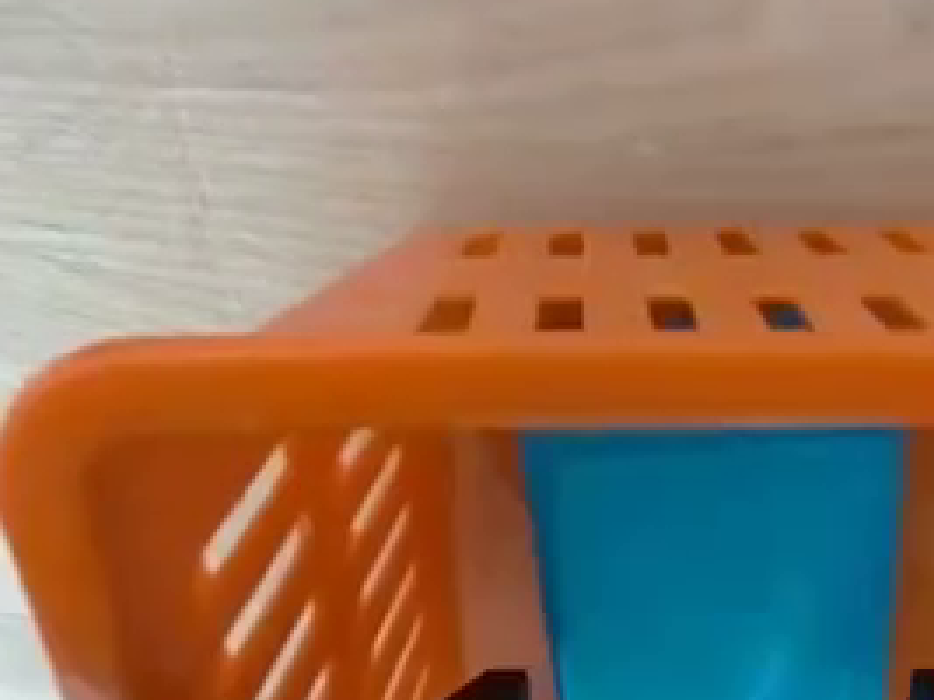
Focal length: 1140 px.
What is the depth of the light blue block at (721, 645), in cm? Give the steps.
True size ≈ 2.8 cm
Endpoints: (549, 648), (889, 643)
Apparent size = √((889 - 549)² + (648 - 643)²) = 340 px
Depth = focal length × true size / apparent size = 1140 × 2.8 / 340 = 9.4 cm
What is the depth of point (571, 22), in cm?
9.7
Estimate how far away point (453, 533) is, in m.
0.123
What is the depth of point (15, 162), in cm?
10.4
